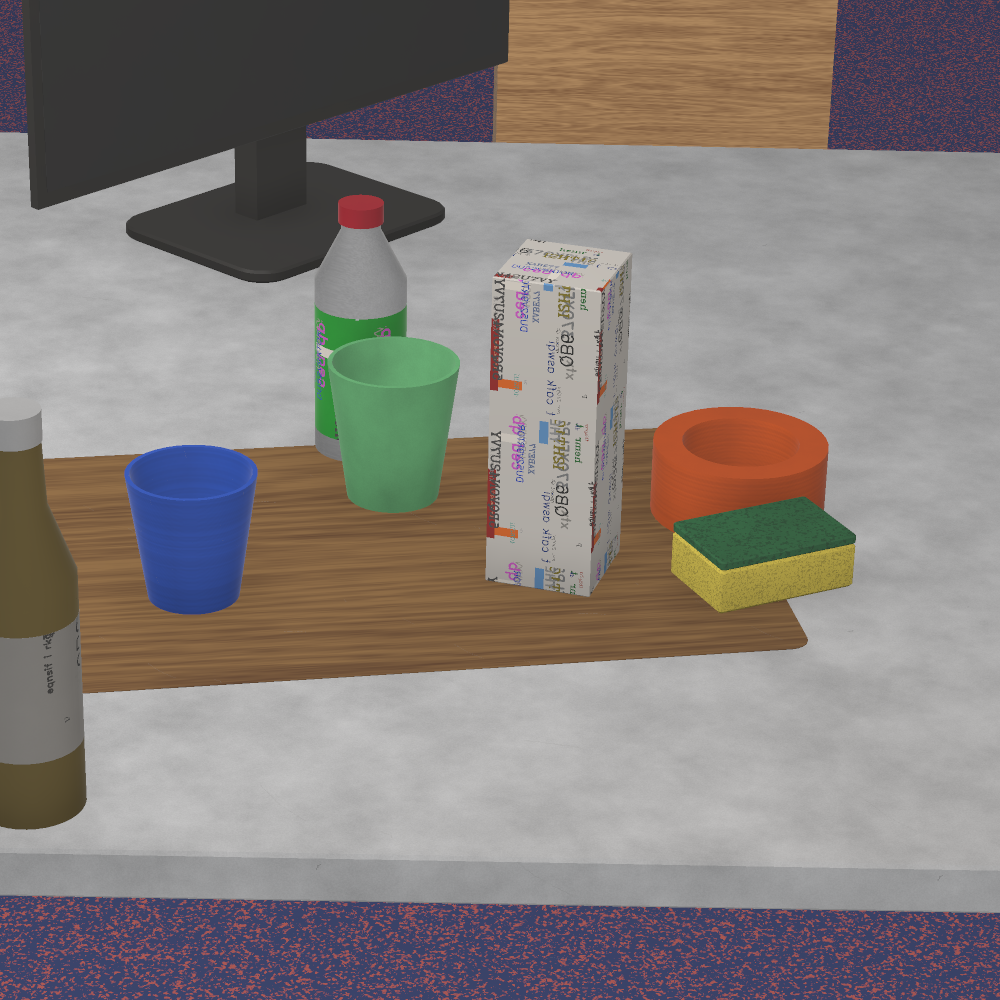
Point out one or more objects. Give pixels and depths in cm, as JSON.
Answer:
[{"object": "cup", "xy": [393, 419], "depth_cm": 197.0}, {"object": "monitor", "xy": [243, 95], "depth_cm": 239.5}]

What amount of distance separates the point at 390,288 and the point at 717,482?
10.08 inches

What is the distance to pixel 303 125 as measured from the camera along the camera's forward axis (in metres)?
2.457

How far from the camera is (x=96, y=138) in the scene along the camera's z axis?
2293 mm

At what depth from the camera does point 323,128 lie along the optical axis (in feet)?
17.025

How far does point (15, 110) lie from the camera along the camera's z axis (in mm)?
5238

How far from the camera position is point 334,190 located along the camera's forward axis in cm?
253.2

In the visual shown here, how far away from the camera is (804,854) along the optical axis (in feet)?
5.394

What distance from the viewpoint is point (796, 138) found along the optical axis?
384.8 cm

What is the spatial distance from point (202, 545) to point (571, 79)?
2058mm

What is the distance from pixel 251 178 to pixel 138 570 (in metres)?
0.606

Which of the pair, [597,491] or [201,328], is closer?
[597,491]

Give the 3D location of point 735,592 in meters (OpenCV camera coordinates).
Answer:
(0.143, 0.056, 1.887)

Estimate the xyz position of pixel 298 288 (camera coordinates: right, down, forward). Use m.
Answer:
(-0.153, -0.161, 2.362)

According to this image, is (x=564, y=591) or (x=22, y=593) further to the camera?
(x=564, y=591)

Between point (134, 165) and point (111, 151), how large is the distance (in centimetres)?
2.8

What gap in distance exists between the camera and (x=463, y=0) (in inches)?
100.58

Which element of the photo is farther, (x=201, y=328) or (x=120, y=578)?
(x=201, y=328)
